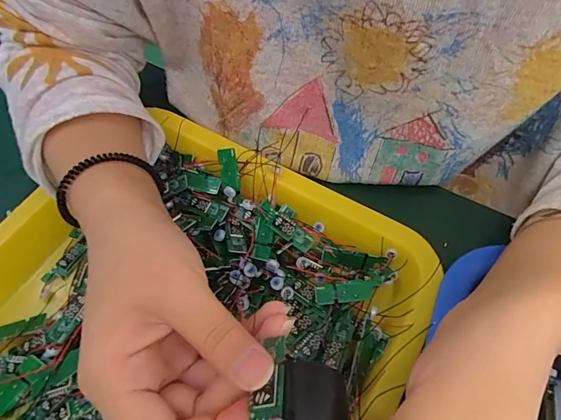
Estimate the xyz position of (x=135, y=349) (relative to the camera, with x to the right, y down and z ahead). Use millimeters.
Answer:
(-54, 53, 153)

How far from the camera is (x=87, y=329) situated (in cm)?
16.1

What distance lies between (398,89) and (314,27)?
62 mm

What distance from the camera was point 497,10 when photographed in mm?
191

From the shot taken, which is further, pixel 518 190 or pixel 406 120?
pixel 518 190

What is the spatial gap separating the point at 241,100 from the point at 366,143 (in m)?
0.091

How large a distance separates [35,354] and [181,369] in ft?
0.402

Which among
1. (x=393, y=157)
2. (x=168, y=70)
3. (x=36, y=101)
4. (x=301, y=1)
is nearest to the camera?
(x=301, y=1)

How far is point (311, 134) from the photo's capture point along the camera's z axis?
0.941ft

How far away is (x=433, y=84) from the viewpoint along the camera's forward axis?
0.756ft

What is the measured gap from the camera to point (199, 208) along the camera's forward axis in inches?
10.78

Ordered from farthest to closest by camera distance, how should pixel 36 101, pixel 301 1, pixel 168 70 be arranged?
pixel 168 70
pixel 36 101
pixel 301 1

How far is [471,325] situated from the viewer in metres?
0.152

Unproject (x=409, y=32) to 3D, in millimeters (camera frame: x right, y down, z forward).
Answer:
(66, -90, 203)

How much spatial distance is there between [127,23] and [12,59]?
7.8 cm

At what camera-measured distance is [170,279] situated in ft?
0.511

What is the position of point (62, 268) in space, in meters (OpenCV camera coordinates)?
(-0.146, 0.040, 0.276)

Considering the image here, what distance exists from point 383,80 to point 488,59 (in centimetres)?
5.6

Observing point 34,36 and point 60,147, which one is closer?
point 60,147

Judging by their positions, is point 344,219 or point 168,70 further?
point 168,70

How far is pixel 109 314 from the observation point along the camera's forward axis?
155 mm

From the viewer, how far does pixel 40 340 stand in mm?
245
